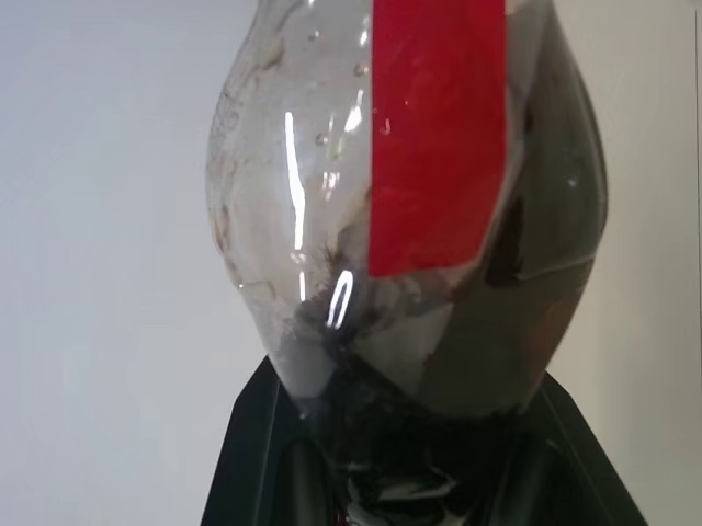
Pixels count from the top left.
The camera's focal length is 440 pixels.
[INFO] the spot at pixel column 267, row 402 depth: 66 mm
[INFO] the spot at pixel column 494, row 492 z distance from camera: 68 mm
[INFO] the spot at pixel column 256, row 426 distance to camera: 63 mm
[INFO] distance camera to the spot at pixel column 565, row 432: 66 mm
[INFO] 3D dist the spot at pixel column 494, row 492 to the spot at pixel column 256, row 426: 39 mm
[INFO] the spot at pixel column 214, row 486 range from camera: 56 mm
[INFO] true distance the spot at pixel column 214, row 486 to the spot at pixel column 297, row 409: 15 mm
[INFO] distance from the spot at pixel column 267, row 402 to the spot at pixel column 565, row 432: 46 mm
